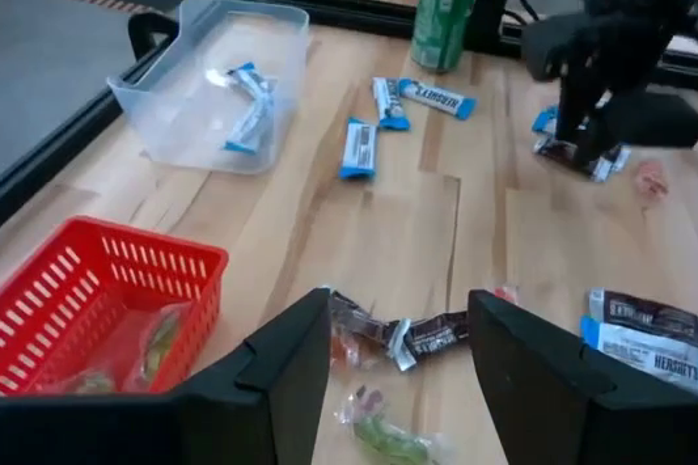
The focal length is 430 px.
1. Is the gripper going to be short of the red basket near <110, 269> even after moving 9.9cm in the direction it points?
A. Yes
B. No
A
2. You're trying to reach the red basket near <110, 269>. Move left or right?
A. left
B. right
A
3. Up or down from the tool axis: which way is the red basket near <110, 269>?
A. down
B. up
A
